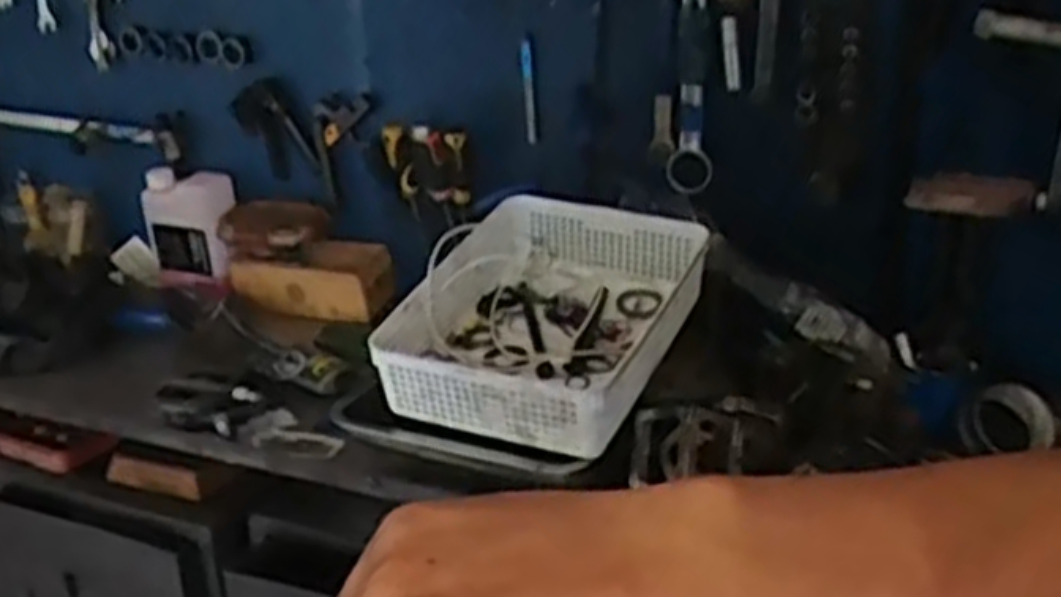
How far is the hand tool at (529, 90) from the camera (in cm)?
144.8
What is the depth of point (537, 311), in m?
1.137
